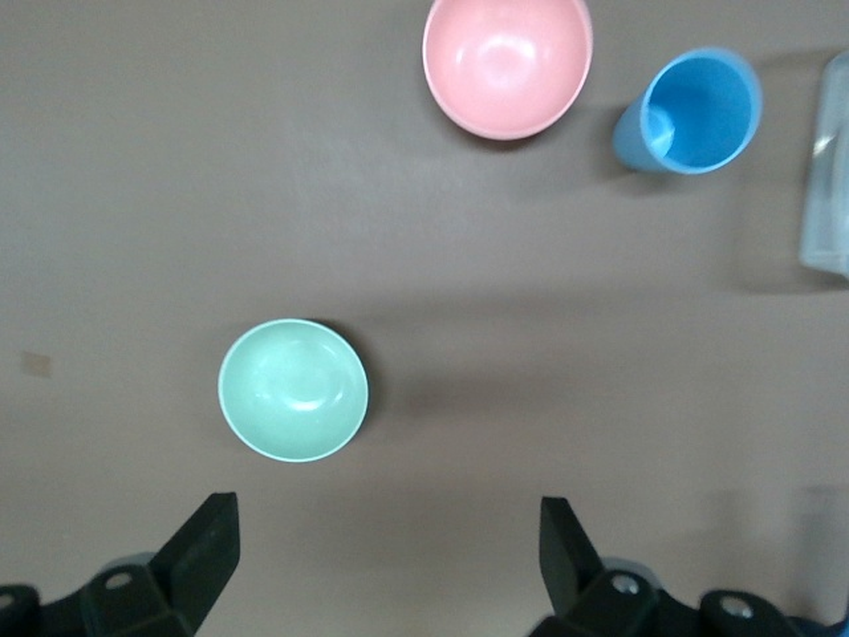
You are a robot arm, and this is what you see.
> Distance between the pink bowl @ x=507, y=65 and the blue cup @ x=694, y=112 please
0.166 m
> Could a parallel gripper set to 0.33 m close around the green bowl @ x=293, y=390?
Yes
